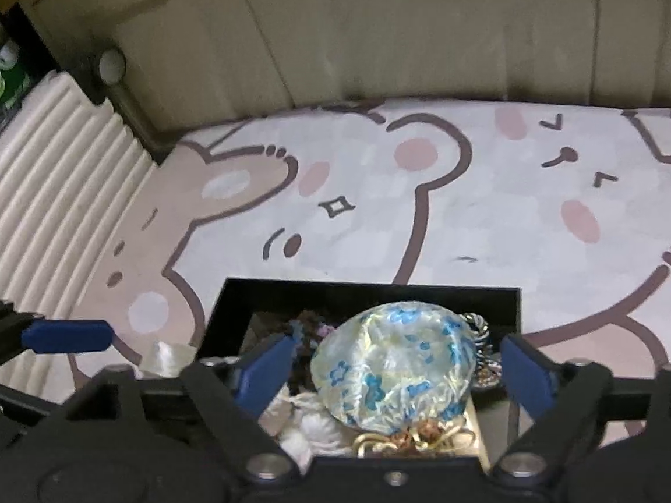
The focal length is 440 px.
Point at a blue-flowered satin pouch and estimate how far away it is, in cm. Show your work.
Position in the image: (398, 365)
Edge pixels: (316, 386), (474, 348)
Apparent size = √((474 − 316)² + (386 − 348)²) = 163 px
Actual size ≈ 8.5 cm
Distance = focal length × actual size / apparent size = 440 × 8.5 / 163 = 22.9 cm
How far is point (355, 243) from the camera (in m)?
0.365
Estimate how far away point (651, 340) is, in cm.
26.0
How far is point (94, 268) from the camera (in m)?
0.445
